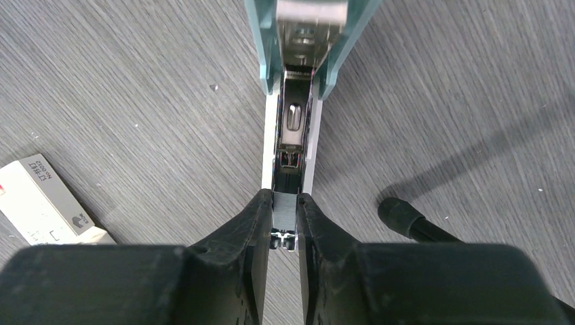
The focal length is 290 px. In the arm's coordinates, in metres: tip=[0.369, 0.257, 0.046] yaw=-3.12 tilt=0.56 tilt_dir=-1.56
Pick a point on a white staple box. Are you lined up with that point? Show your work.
White staple box: pixel (41, 208)
Going straight down, the gripper lands at: (283, 196)
Gap right in the picture ≈ -0.142 m
Gap up in the picture ≈ -0.015 m
Picture right, in the arm's axes = (cos(yaw), sin(yaw)) = (cos(-3.12), sin(-3.12)) = (-1.000, -0.022)
Picture up, in the arm's axes = (-sin(yaw), cos(yaw)) = (0.022, -1.000)
Move = gap right × picture right + gap up × picture up = -0.142 × (-1.000, -0.022) + (-0.015) × (0.022, -1.000) = (0.142, 0.018) m
New position = tip + move = (0.369, 0.257) + (0.142, 0.018) = (0.511, 0.275) m
Distance to move = √(0.142² + 0.018²) = 0.143 m
Lined up (within 0.02 m)? 0.143 ≥ 0.02, so no
